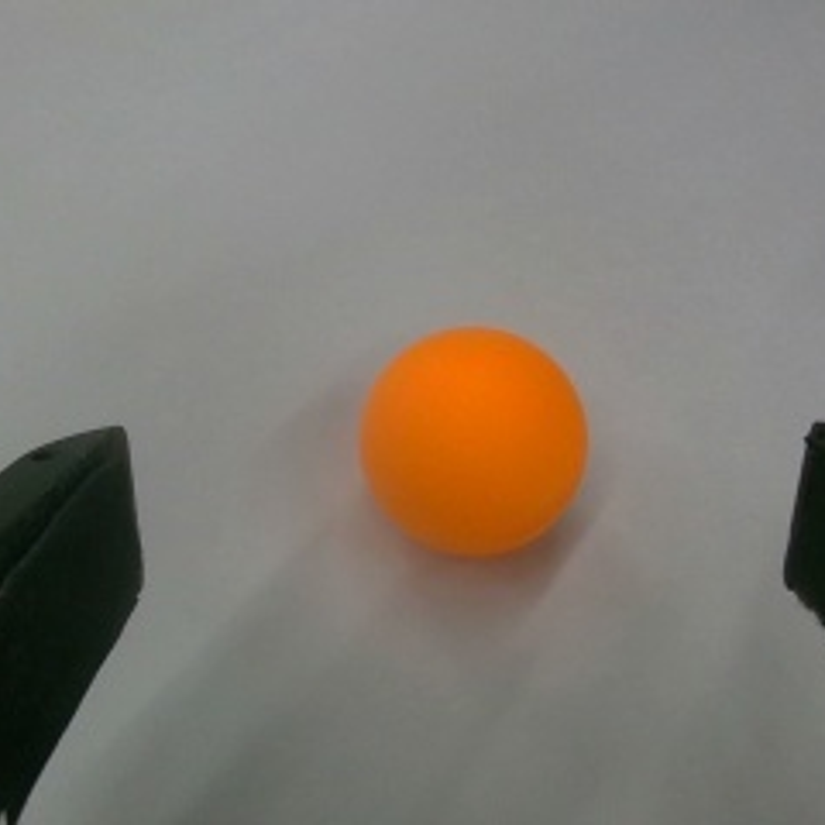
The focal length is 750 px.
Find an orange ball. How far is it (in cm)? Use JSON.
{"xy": [472, 445], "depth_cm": 11.8}
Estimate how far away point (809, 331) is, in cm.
18.8
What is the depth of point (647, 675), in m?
0.132
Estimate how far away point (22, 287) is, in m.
0.173
